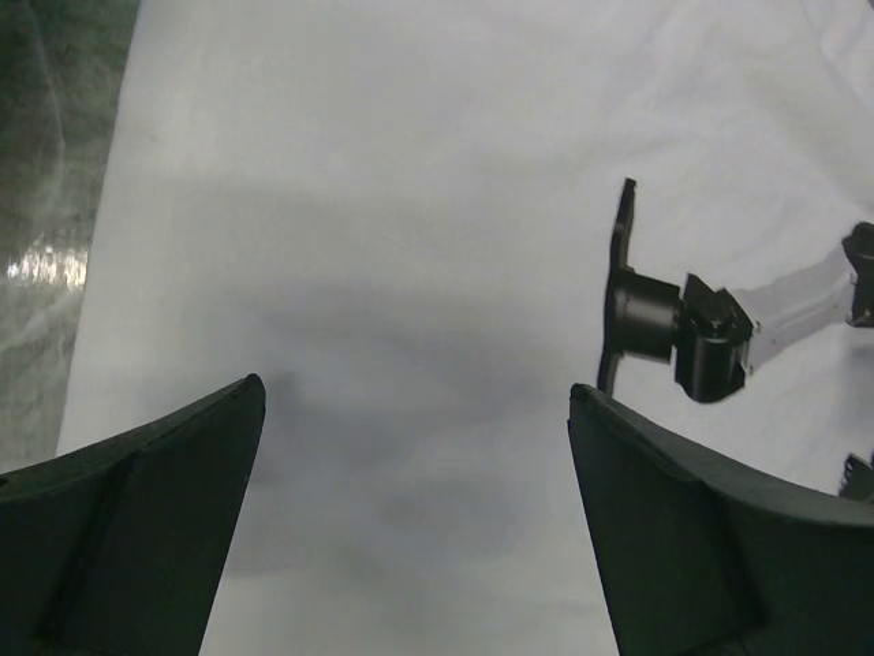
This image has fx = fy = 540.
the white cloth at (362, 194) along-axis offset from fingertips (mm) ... 91
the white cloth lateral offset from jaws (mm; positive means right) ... -23
